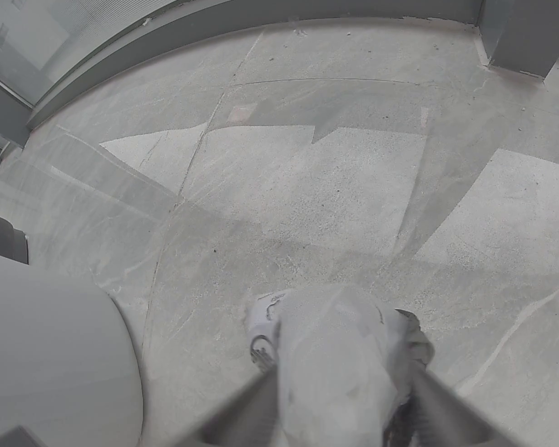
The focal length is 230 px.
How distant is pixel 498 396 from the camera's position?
80 mm

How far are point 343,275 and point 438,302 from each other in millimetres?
62

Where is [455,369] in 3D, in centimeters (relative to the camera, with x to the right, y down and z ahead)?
(10.0, 8.7, 9.8)

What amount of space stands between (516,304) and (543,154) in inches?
5.02

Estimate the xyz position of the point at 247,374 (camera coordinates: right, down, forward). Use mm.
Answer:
(-26, 101, 146)

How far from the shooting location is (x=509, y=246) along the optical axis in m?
0.106

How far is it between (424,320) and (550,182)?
0.150m

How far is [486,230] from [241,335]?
18.3 centimetres

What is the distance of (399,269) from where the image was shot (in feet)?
0.430

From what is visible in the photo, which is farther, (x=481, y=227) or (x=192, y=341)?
(x=192, y=341)

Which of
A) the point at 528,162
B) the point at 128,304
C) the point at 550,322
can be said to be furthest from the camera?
the point at 128,304

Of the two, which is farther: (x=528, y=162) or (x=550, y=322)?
(x=528, y=162)

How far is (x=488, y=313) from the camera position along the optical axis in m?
0.100

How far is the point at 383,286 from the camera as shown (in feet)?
0.431

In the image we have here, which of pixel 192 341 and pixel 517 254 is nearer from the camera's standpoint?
pixel 517 254

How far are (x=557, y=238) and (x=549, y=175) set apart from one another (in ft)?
0.174

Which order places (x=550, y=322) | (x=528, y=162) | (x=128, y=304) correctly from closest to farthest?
(x=550, y=322) < (x=528, y=162) < (x=128, y=304)

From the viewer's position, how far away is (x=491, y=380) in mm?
86

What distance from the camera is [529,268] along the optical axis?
0.095 meters

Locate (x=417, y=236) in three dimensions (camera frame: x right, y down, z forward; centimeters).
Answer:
(8.7, 0.7, 13.3)

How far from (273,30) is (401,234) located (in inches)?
11.82

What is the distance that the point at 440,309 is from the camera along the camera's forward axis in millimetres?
113

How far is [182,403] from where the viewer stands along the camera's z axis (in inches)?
6.19
